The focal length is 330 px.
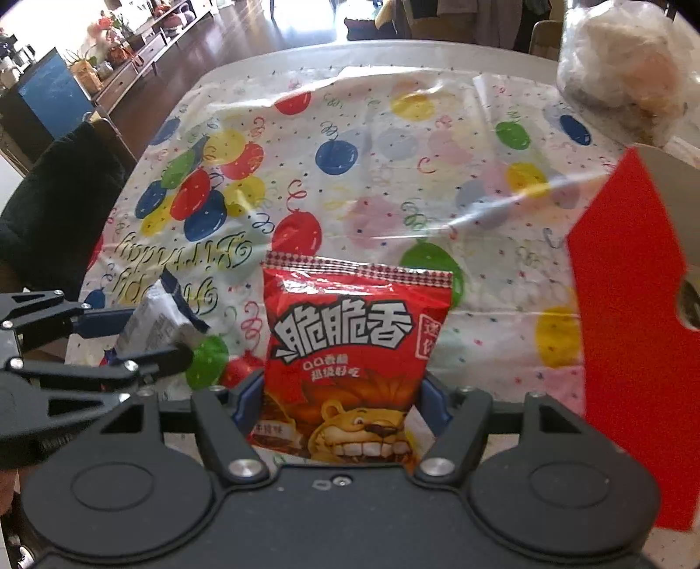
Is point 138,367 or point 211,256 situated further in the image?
point 211,256

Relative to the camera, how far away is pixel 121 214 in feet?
0.923

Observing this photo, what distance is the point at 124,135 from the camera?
167.3 centimetres

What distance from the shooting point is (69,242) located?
0.392m

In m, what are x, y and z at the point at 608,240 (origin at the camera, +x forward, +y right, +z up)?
(0.156, 0.170, 0.037)

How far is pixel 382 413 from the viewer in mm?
120

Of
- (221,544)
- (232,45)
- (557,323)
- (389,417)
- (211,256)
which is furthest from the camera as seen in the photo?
(232,45)

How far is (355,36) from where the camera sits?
5.972ft

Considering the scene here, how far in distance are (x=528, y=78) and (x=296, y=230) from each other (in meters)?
0.378

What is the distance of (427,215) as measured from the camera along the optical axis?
236mm

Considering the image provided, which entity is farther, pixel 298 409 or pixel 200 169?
pixel 200 169

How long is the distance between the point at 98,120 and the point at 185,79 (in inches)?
87.70

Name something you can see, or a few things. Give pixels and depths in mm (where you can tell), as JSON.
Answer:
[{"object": "clear plastic bag", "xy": [621, 75]}, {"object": "red chip bag", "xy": [355, 342], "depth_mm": 128}, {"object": "open red box", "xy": [635, 342]}]

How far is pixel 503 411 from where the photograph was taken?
8.2 cm

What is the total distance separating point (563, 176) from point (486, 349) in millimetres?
193

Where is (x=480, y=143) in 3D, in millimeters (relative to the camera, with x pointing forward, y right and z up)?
(262, 128, 145)

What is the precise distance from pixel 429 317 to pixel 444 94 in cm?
29.2

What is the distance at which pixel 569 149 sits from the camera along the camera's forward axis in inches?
9.94
